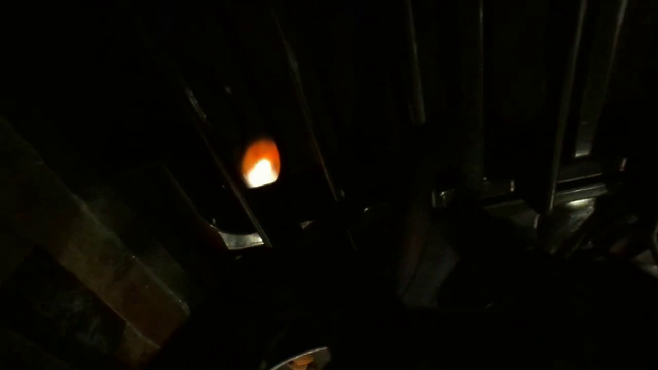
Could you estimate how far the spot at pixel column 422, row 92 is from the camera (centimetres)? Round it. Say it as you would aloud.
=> eighteen centimetres
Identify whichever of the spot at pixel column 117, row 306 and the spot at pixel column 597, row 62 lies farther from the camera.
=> the spot at pixel column 117, row 306
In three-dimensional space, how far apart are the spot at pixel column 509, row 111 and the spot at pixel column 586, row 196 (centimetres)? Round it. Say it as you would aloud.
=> nine centimetres
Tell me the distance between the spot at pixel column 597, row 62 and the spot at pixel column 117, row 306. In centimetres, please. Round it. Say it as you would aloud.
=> thirty-five centimetres
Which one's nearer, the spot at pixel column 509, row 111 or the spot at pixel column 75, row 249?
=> the spot at pixel column 509, row 111
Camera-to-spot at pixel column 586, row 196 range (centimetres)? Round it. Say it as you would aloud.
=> twenty-four centimetres
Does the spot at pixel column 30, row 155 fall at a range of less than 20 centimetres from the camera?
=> no
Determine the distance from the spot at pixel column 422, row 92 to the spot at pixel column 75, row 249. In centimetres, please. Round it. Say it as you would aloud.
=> twenty-five centimetres
